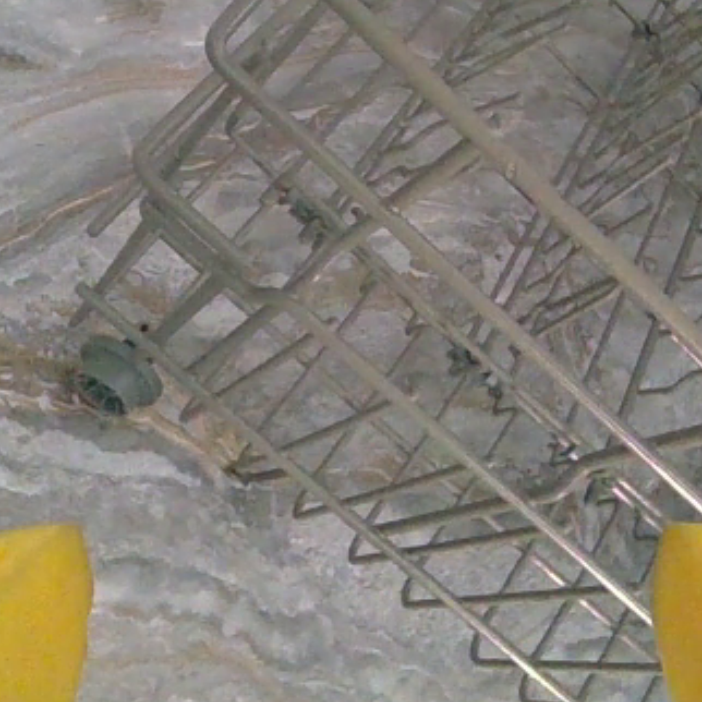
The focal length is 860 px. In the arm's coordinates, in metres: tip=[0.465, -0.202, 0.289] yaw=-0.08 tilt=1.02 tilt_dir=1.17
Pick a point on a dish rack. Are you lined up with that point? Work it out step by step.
Dish rack: at (526, 245)
Spot straight below the gripper: (22, 665)
Error right in the picture ≈ 0.240 m
Error up in the picture ≈ 0.231 m
Picture right, in the arm's axes = (cos(yaw), sin(yaw)) = (cos(-0.08), sin(-0.08)) = (0.997, -0.080)
Picture up, in the arm's axes = (-sin(yaw), cos(yaw)) = (0.080, 0.997)
Move = error right × picture right + error up × picture up = 0.240 × (0.997, -0.080) + 0.231 × (0.080, 0.997) = (0.258, 0.211) m
Target = tip + move = (0.465, -0.202) + (0.258, 0.211) = (0.723, 0.009) m
Length of the move = √(0.258² + 0.211²) = 0.333 m
Lined up (within 0.02 m)? 0.333 ≥ 0.02, so no
